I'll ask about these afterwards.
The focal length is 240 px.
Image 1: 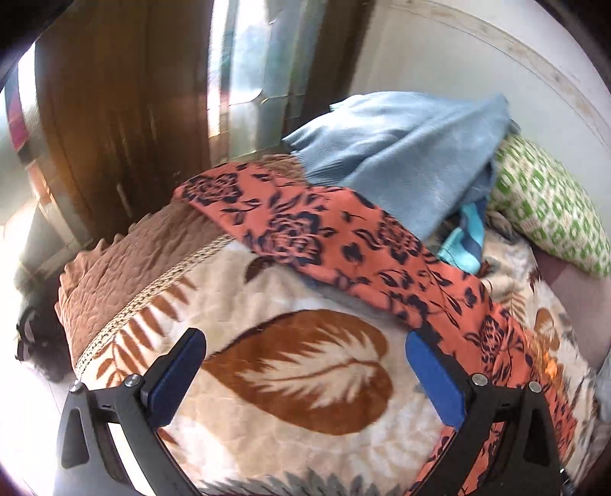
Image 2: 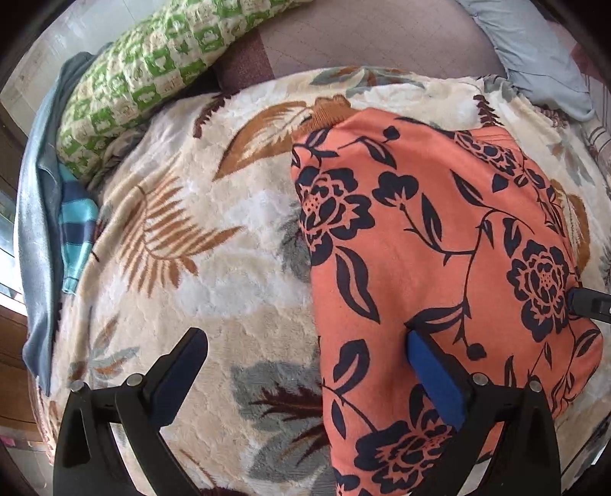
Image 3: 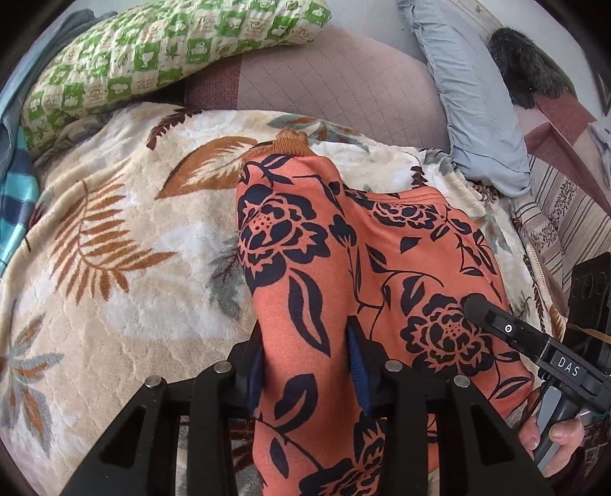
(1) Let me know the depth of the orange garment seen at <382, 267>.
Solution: 16.4 centimetres
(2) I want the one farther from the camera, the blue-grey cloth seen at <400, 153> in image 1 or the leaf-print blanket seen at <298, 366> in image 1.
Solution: the blue-grey cloth
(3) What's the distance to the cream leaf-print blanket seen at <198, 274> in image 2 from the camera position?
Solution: 18.3 centimetres
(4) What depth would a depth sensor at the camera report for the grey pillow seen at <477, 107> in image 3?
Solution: 28.6 centimetres
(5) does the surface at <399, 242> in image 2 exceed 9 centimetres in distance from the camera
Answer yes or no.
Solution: yes
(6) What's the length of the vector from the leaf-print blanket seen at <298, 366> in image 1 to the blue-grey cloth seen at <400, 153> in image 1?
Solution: 31.2 centimetres
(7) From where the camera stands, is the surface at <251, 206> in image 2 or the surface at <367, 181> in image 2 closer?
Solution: the surface at <367, 181> in image 2
